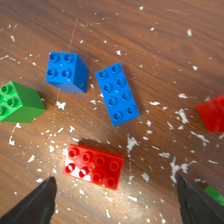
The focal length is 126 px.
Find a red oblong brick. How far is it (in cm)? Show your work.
Position in the image: (93, 166)
Edge pixels: (65, 158), (120, 173)
Size in the image = sqrt((120 - 65)^2 + (173 - 158)^2) = 57 px
True size ≈ 6.5 cm
Distance = focal length * true size / size in the image = 126 * 6.5 / 57 = 14.4 cm
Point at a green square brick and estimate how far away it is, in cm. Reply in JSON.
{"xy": [15, 102], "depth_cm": 13.6}
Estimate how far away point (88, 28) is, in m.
0.180
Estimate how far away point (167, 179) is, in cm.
14.5
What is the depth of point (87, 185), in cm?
15.7
